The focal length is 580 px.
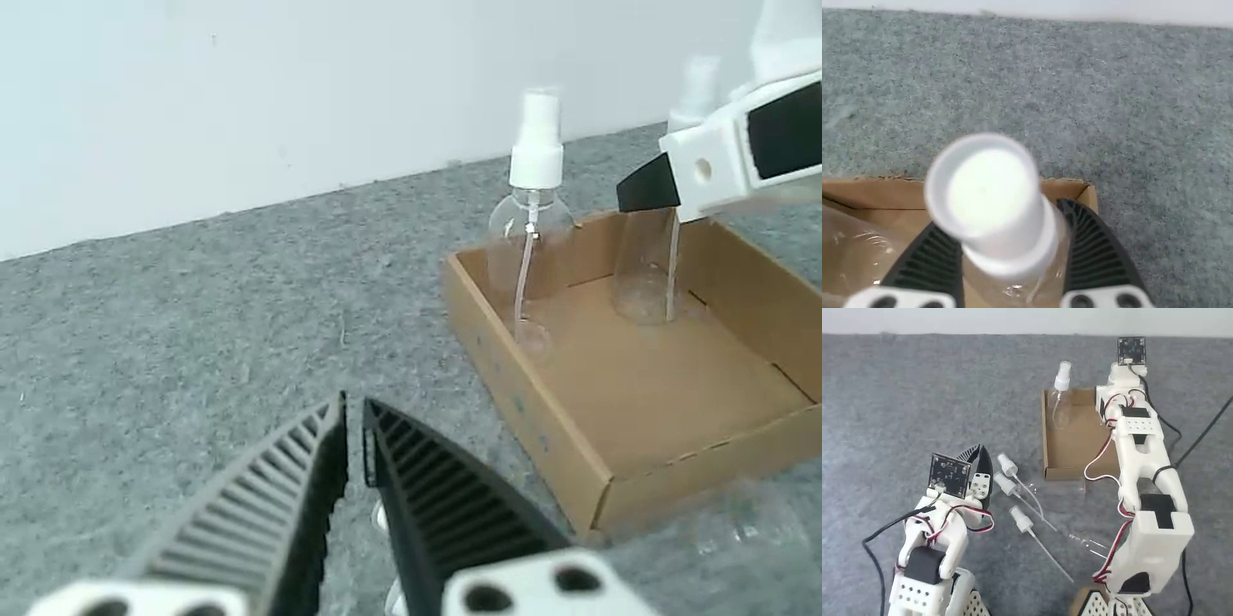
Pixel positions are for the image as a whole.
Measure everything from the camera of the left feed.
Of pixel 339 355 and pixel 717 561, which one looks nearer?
pixel 717 561

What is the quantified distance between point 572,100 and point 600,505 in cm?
37.6

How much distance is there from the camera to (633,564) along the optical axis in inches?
9.05

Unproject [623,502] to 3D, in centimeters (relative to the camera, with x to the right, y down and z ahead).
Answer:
(8.4, 7.5, 22.1)

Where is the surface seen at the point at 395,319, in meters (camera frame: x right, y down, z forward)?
(-0.004, 0.010, 0.356)

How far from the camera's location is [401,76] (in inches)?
17.50

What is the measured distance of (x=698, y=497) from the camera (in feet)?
0.810

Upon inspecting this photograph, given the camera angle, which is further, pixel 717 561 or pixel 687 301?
pixel 687 301

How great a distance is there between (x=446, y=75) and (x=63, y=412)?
0.348 meters

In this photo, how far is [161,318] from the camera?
363 millimetres

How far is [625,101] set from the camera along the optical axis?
507mm

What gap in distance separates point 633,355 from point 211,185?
331mm

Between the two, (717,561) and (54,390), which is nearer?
(717,561)

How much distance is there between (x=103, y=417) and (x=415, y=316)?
18.0 cm

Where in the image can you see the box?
(618,386)

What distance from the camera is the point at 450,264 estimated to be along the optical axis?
0.310 meters

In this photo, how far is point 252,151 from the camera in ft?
1.481

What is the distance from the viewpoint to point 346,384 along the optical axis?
1.057 feet
